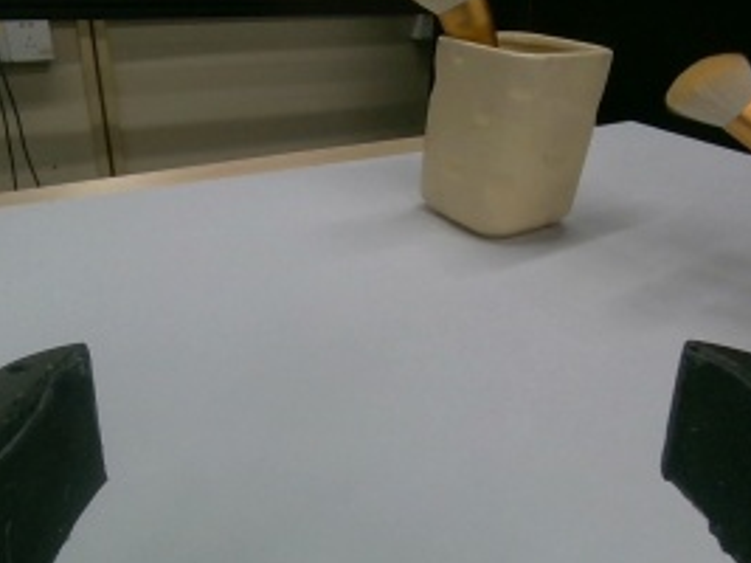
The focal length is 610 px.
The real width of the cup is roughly 9.6 centimetres.
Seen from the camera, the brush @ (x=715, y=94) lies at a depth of 29.3 centimetres.
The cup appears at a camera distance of 32.9 centimetres.
